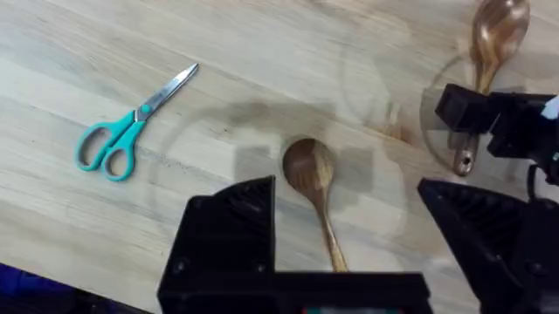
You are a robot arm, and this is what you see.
Going straight from the surface at (x=293, y=36) to the surface at (x=417, y=121) covers 21.1 centimeters.
The depth of the surface at (x=293, y=36) is 43.4 centimeters.
Comparing how far the surface at (x=477, y=40) and the surface at (x=476, y=119) are from the camera, the nearer is the surface at (x=476, y=119).
The distance from the camera to the surface at (x=316, y=259) is 46.0 centimeters.
The distance separating the surface at (x=323, y=223) and the surface at (x=476, y=119) is roughly 22.9 centimeters.
